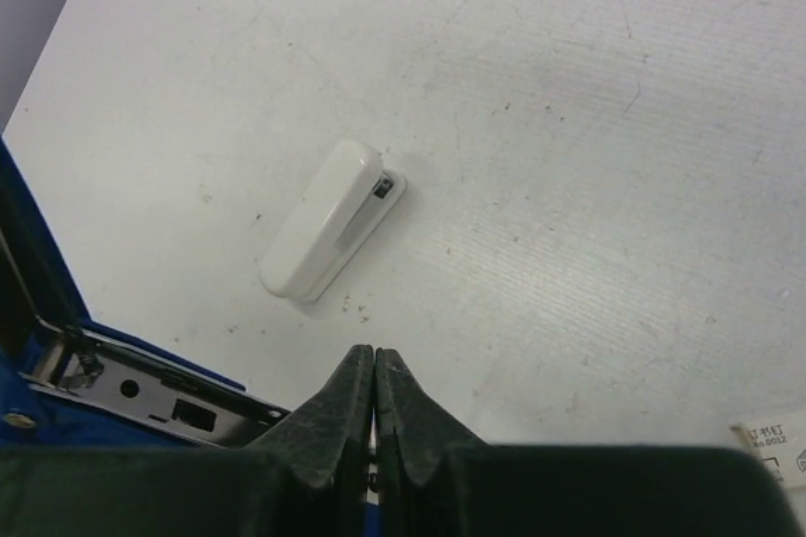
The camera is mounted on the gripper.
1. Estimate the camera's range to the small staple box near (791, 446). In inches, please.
The range from the camera to the small staple box near (791, 446) is 9.0in.
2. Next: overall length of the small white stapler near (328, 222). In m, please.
Taking its longest dimension, the small white stapler near (328, 222) measures about 0.102m.
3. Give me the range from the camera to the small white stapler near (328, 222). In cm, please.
Looking through the camera, the small white stapler near (328, 222) is about 31.3cm away.
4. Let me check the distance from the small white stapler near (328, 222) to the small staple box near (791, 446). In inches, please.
The small white stapler near (328, 222) and the small staple box near (791, 446) are 9.5in apart.
